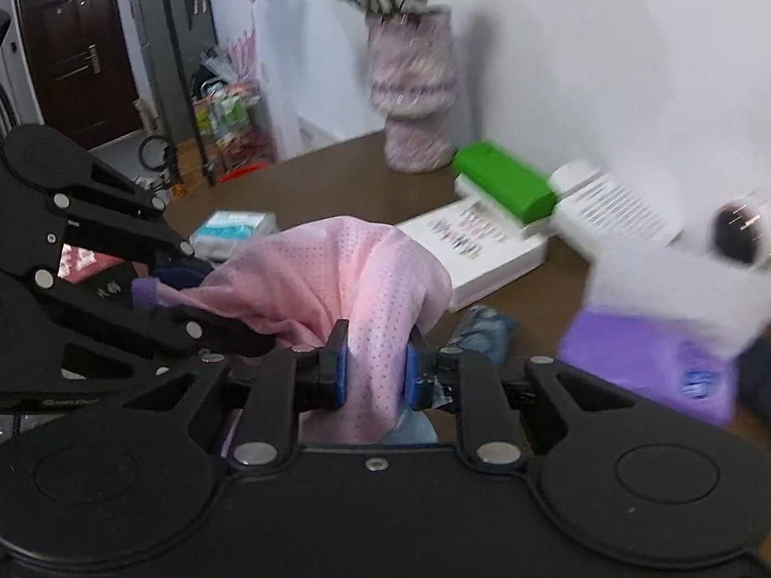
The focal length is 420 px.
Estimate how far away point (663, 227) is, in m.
0.387
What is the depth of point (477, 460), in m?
0.054
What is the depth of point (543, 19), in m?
0.456
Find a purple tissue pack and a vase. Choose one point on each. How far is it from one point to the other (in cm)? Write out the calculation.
Purple tissue pack: pixel (651, 359), depth: about 21.4 cm
Vase: pixel (414, 68), depth: about 52.4 cm
Gap in the image plane: about 32.3 cm
Depth gap = 52.4 - 21.4 = 31.0 cm
Straight-line distance = sqrt(gap in the image plane^2 + depth gap^2) = sqrt(32.3^2 + 31.0^2) = 44.8 cm
